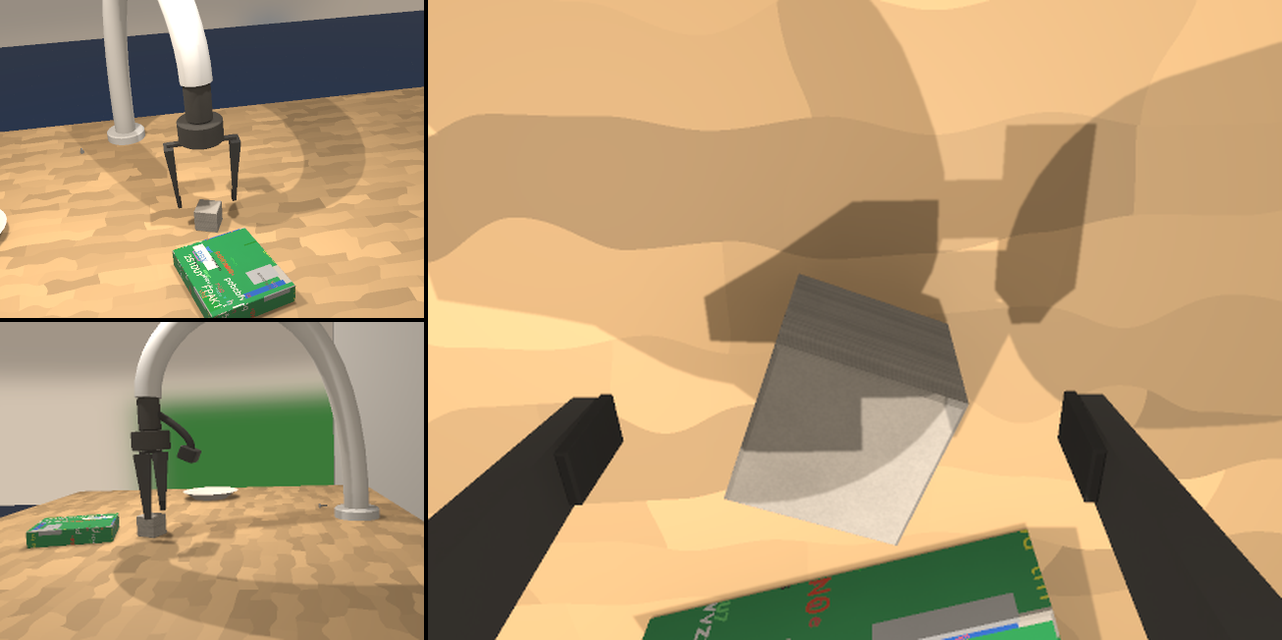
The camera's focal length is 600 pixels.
Input: Depth check: which is nearer the camera, the point at (763, 289) or the cube at (849, 413)?
Output: cube at (849, 413)
Input: Work out how far the point at (723, 330) is from the camera's viewpoint. Give it in m. Just the number.
Output: 0.155
Input: What is the true 3D distance from the cube at (849, 413) to the point at (982, 143) in m? Just the number.
Output: 0.067
Input: Tell me the distance from the viewpoint to the point at (982, 143). Give it in m. Just the number.
Output: 0.133
